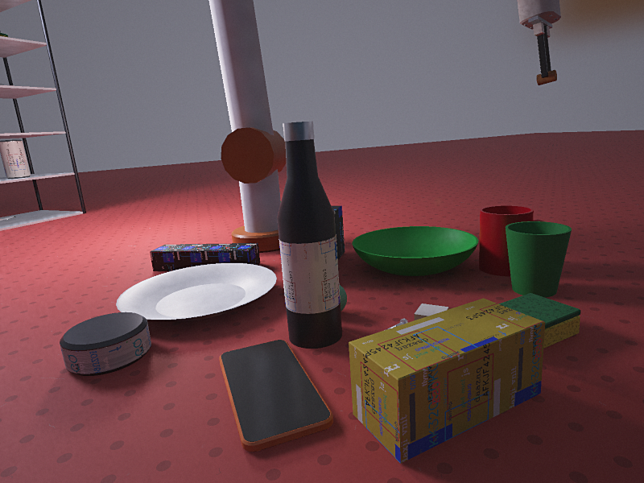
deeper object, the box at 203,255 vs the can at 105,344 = box
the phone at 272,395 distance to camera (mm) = 357
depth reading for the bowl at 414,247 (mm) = 741
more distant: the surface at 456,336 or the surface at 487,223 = surface at 487,223
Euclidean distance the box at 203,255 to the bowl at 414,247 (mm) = 369
